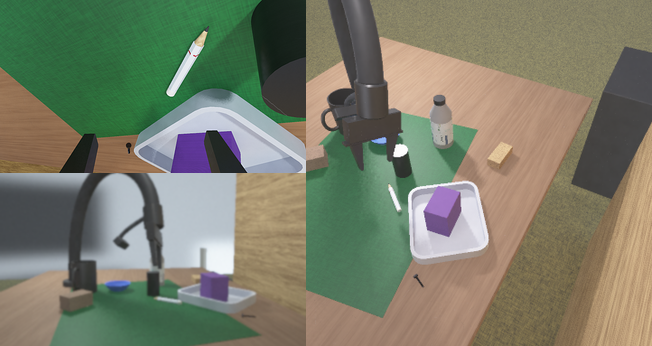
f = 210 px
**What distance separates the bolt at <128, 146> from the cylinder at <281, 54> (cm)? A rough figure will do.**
I get 30 cm.

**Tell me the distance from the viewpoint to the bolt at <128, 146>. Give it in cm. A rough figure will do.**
About 35 cm from the camera.

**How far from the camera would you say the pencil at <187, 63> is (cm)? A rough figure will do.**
Maybe 19 cm.

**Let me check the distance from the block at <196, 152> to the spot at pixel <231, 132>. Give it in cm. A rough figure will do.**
Somewhere around 5 cm.

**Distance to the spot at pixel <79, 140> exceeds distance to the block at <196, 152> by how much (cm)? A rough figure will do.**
Something like 15 cm.

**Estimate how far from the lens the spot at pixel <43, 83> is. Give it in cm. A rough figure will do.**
Roughly 29 cm from the viewpoint.

